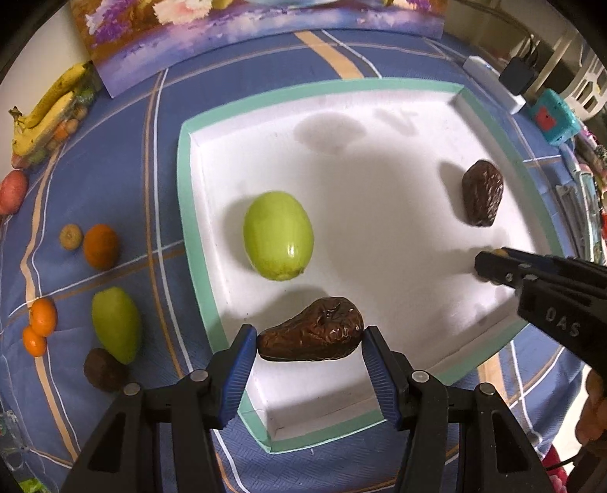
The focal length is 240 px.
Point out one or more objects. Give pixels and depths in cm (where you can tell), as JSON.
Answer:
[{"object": "green pear-shaped fruit", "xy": [116, 323], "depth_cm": 11.1}, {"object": "red apple", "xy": [11, 190]}, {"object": "dark round fruit", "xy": [104, 369]}, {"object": "dark brown wrinkled avocado", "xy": [311, 335], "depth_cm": 10.4}, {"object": "flower painting", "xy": [244, 32]}]

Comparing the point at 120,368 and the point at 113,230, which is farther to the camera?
the point at 113,230

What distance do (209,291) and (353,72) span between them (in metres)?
0.251

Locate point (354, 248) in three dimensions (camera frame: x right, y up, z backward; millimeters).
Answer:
(33, -1, -152)

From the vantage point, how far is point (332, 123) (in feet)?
0.605

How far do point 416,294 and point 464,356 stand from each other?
0.059 meters

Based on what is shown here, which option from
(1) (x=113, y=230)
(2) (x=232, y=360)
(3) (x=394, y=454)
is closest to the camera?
(2) (x=232, y=360)

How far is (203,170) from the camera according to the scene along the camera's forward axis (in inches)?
6.69

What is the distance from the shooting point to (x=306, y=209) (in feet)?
0.525

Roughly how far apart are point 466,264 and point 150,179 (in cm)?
26.6

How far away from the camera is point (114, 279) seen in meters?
0.147

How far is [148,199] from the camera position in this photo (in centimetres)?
16.7

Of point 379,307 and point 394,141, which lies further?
point 394,141

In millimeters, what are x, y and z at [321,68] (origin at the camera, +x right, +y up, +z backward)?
(18, 195, -206)

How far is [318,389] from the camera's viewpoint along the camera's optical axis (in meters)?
0.127

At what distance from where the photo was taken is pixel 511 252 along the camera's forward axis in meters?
0.132

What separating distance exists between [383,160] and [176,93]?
0.236m

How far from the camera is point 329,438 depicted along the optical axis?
0.094m
